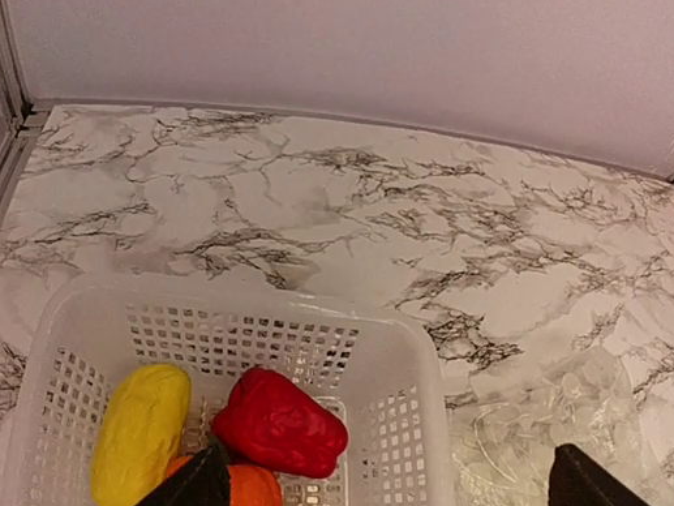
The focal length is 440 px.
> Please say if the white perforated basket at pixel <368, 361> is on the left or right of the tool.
left
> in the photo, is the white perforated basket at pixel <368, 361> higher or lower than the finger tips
higher
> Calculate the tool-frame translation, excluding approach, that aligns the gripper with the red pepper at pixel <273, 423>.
7.3 cm left and 12.7 cm down
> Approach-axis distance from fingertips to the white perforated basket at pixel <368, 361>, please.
about 19.3 cm
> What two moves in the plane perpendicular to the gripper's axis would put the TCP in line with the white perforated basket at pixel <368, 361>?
1.3 cm left and 12.5 cm down
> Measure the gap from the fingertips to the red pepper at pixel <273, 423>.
about 19.6 cm
